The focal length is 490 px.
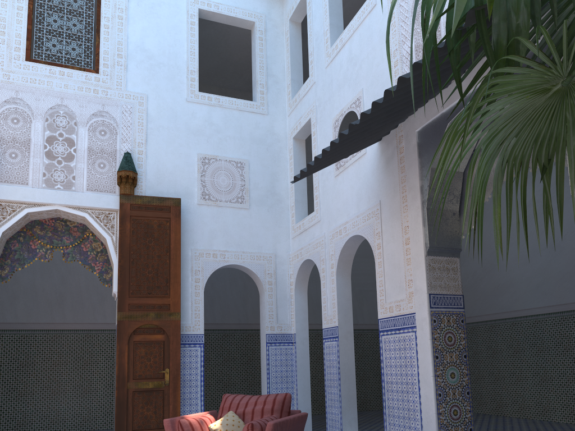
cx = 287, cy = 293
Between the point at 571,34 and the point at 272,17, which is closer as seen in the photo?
the point at 571,34

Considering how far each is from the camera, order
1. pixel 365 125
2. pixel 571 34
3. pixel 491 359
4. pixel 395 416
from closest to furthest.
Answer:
pixel 571 34 → pixel 365 125 → pixel 395 416 → pixel 491 359

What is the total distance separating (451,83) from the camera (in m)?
2.96

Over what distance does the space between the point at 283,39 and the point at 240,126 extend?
128 centimetres

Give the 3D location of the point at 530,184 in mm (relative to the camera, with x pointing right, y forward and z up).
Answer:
(3164, 6407, 1418)

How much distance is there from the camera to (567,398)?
229 inches

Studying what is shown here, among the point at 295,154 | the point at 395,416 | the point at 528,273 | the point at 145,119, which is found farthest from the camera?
the point at 528,273

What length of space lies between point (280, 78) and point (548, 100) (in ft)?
14.2

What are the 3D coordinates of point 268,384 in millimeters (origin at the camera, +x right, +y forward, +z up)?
(-198, 5036, -932)

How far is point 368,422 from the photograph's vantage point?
21.1 feet

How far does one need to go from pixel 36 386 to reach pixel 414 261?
5.25 m

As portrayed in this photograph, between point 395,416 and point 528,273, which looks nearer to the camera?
point 395,416

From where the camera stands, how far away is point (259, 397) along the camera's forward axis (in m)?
3.50

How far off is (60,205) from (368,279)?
5.16 meters

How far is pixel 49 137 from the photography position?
15.1ft

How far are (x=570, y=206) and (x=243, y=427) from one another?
4985 millimetres

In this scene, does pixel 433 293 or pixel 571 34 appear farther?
pixel 433 293

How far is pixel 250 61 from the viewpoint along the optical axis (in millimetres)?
7192

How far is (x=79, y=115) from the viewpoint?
4724 millimetres

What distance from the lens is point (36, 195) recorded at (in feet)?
14.7

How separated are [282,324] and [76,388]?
3142 millimetres

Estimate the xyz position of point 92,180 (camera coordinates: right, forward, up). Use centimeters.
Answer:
(-185, 468, 107)

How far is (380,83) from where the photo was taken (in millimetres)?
3737
